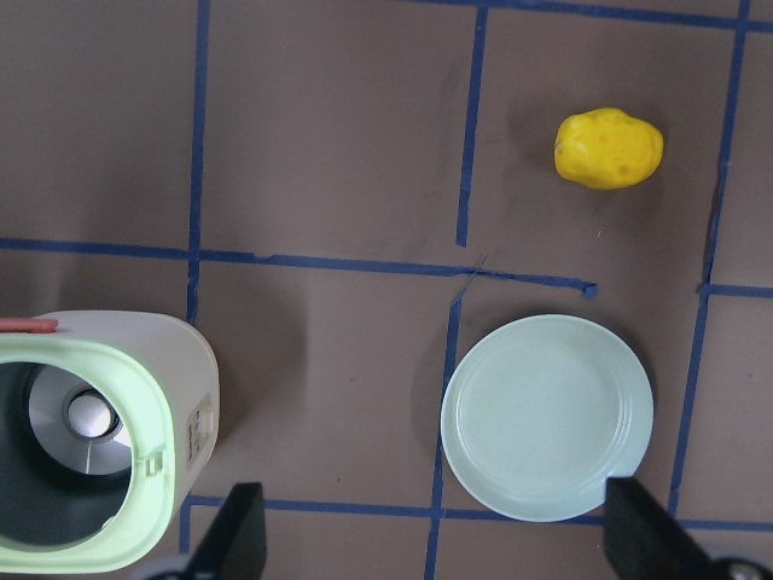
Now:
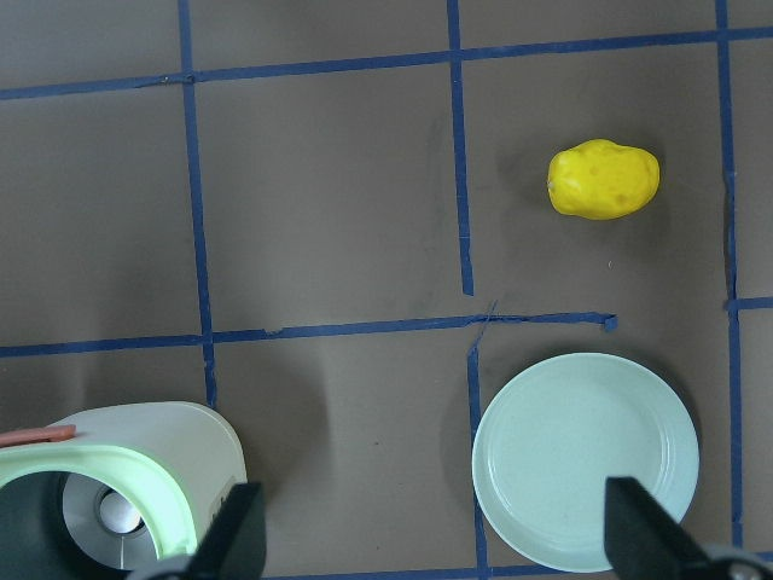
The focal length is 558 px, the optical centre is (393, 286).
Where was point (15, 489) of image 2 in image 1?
out of view
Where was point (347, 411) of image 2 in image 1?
[326, 344]
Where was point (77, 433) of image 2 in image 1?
[59, 328]
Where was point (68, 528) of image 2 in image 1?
[32, 426]
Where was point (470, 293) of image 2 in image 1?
[462, 244]
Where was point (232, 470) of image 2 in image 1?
[208, 388]
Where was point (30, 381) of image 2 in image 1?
[2, 275]
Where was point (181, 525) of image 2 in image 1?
[160, 429]
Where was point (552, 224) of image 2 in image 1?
[551, 187]
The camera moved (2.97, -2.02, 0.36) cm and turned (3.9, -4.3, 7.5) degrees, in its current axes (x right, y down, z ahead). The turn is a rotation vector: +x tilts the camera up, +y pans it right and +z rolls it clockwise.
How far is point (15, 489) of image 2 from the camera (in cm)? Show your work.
Match in image 1: out of view, so can't triangulate
Estimated depth ≈ 41.3 cm
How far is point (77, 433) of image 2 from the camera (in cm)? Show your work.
Match in image 1: (59, 328)
Lens distortion: small
Corrected for the turn = (59, 328) rotated by (-3.9, 4.3, -7.5) degrees = (121, 403)
Parallax in x = 121 - 77 = 44 px
Pixels from centre = 121 - 393 = -272 px
Depth = (focal length * move right - pixels from centre * move ahead) / parallax = (558 * 2.97 - (-272) * 0.36) / 44 = (1657.26 - (-97.92)) / 44 = 1755.18 / 44 = 39.9 cm
